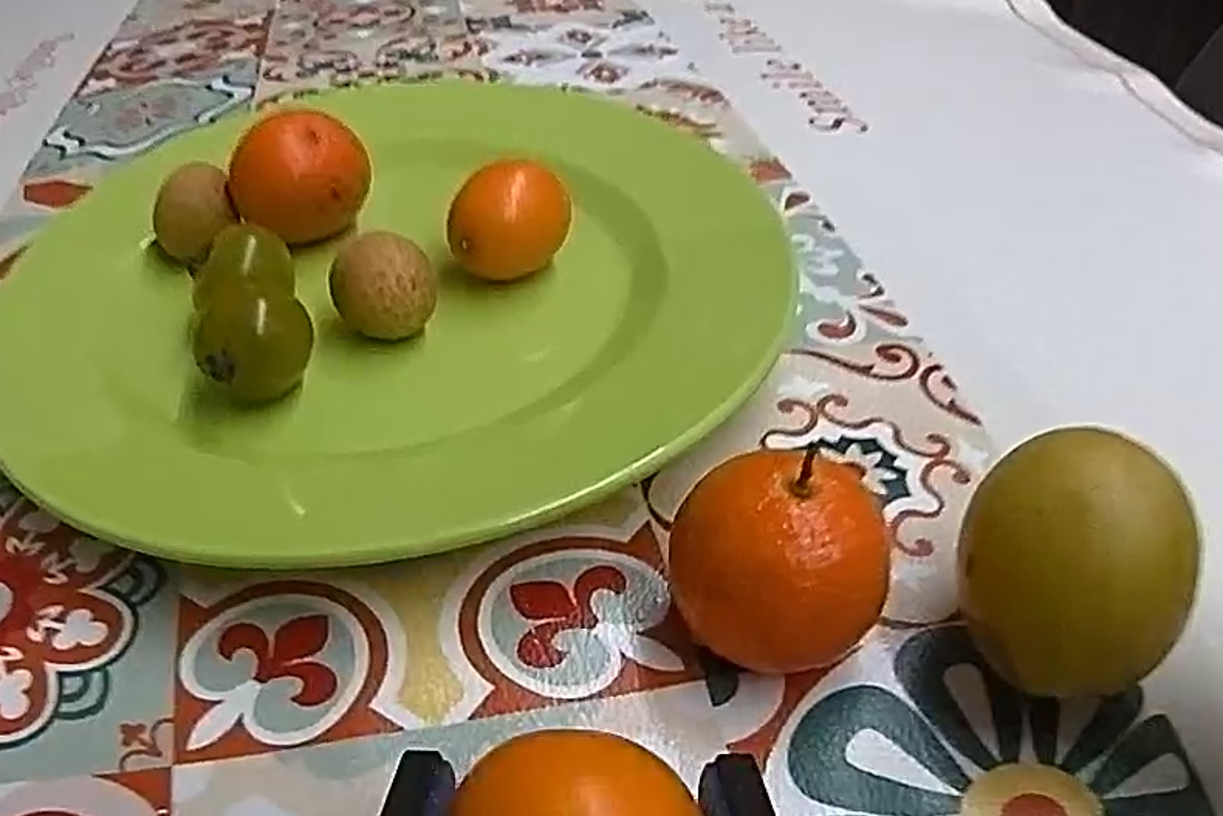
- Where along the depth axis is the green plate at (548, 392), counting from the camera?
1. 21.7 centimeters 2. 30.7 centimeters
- 1.
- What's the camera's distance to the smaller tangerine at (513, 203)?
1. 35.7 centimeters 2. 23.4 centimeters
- 2.
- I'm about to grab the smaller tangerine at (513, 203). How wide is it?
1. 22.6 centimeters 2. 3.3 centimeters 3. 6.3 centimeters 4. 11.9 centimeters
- 2.
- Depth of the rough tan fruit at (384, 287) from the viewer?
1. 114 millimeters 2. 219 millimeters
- 2.
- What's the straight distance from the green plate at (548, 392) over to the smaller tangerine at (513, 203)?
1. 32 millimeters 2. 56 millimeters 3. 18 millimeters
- 2.
